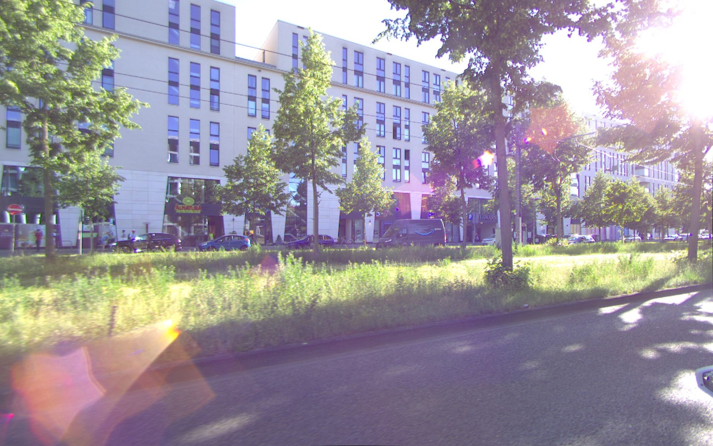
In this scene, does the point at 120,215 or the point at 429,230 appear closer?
the point at 429,230

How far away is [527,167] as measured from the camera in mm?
27152

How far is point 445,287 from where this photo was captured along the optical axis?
6.97 metres

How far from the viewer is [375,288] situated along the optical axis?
21.0 ft

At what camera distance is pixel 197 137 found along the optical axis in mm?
41198

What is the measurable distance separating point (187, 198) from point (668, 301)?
127ft

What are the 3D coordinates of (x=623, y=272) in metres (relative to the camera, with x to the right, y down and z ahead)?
(8.10, 1.37, 11.20)

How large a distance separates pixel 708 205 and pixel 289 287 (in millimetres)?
56136

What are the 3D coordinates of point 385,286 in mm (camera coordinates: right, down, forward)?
(549, 1234, 7714)

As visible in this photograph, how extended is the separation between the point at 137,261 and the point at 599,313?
1403cm

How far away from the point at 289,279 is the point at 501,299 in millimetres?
3713

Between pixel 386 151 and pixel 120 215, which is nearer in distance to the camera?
pixel 120 215

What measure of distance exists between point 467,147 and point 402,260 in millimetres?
8386

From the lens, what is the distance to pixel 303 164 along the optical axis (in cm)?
1708

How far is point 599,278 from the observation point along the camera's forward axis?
9315 millimetres

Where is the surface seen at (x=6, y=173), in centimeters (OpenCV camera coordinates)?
(-2976, -421, 3088)

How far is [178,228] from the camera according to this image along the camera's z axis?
4014cm

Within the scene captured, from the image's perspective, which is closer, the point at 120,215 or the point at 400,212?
the point at 120,215

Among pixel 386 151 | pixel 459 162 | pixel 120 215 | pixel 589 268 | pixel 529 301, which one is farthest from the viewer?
pixel 386 151

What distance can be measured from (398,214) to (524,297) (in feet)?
147

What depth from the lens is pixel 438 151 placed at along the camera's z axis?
21.5m

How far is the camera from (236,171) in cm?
2617

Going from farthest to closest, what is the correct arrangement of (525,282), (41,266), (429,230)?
(429,230), (41,266), (525,282)
